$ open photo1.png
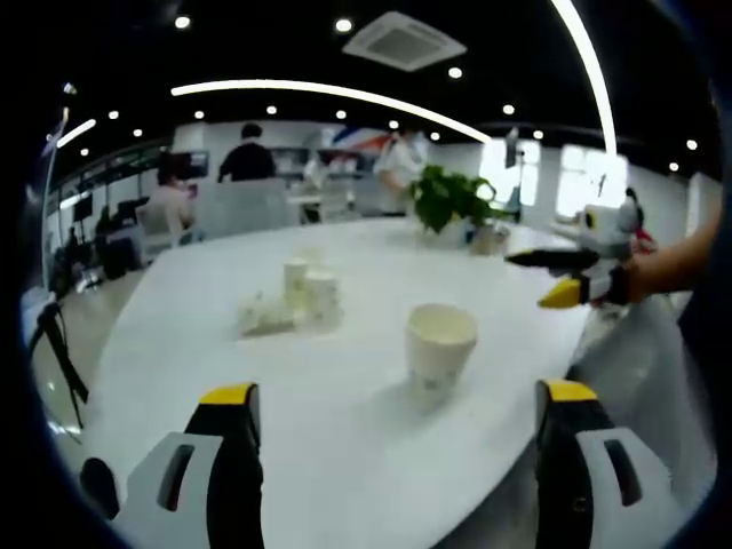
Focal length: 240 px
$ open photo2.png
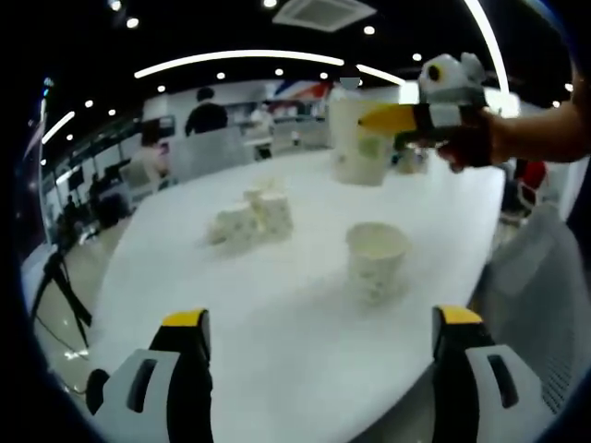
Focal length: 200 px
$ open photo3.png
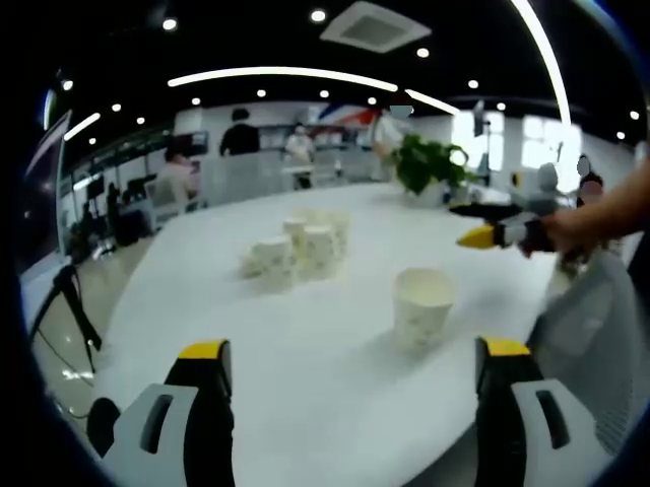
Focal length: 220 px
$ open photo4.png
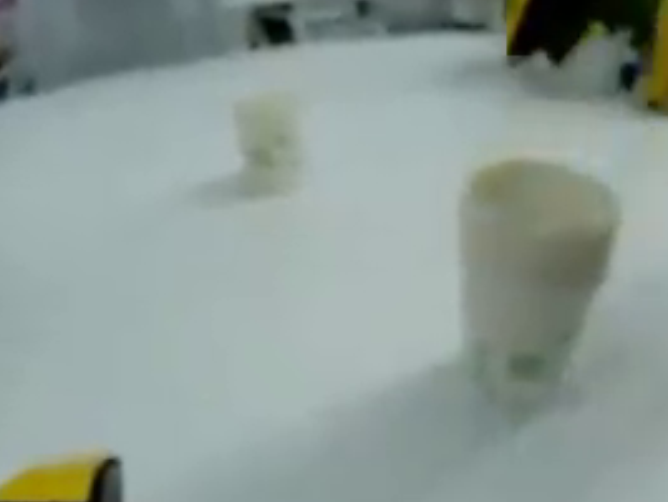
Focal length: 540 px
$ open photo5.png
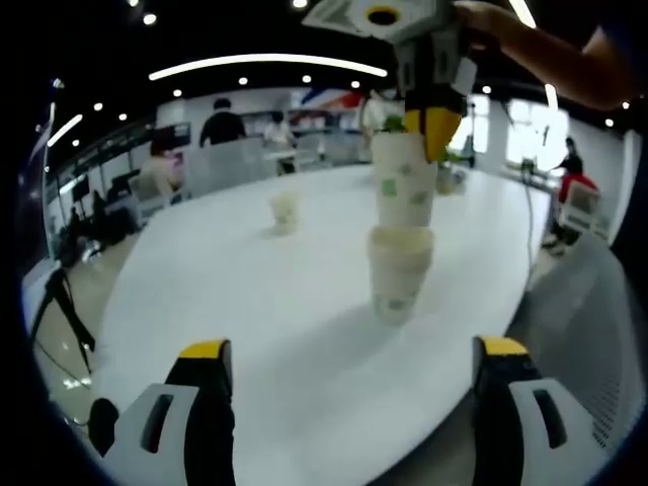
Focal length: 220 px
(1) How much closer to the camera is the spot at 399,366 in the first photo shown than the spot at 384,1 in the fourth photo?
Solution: 260.2 centimetres
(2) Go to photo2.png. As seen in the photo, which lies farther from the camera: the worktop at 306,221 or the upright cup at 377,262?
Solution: the worktop
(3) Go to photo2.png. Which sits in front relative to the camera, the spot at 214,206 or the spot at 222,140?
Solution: the spot at 214,206
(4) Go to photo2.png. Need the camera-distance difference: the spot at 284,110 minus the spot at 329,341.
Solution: 453.3 centimetres
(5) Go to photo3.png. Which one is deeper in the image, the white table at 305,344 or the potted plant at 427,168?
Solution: the potted plant
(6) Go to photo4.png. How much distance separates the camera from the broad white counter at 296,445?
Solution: 24.4 centimetres
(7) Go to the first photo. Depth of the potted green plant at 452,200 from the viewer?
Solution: 78.2 centimetres
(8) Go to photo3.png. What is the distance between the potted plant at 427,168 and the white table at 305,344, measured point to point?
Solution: 74.0 centimetres
